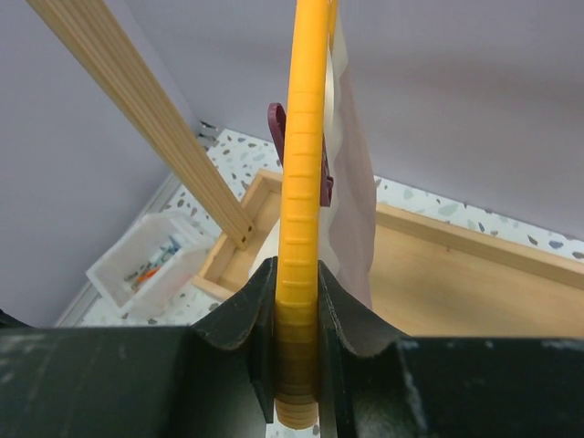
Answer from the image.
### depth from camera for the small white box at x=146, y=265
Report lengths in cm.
66.6

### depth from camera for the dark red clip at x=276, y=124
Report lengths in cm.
14.3

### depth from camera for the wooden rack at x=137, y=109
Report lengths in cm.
35.1

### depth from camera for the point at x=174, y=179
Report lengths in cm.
78.7

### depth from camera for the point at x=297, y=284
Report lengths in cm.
10.3

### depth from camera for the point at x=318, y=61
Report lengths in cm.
11.2

